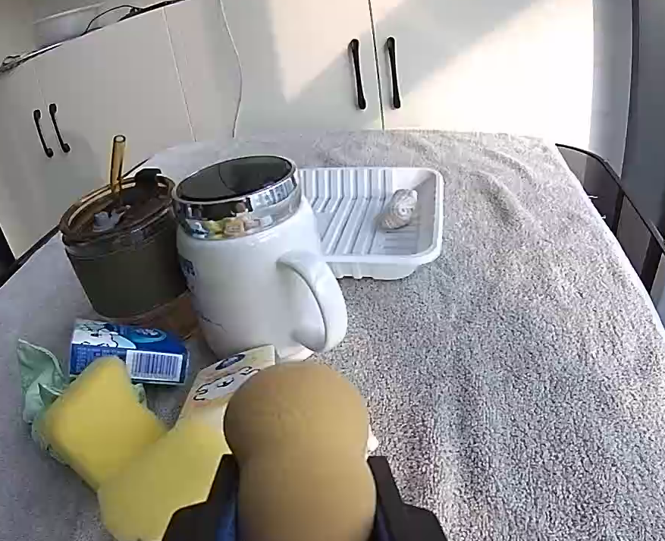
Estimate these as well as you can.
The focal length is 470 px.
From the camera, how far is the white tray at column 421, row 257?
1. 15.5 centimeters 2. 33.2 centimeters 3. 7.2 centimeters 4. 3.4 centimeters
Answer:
2.
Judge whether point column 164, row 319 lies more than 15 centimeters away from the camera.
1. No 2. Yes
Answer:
2.
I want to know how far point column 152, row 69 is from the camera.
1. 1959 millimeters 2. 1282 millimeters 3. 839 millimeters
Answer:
3.
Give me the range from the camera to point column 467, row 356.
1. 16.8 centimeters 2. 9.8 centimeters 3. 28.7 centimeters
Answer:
3.
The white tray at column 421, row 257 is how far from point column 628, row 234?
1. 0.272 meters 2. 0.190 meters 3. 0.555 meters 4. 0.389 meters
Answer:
1.
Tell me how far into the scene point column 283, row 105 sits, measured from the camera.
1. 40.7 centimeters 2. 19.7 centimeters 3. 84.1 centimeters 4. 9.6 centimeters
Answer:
3.
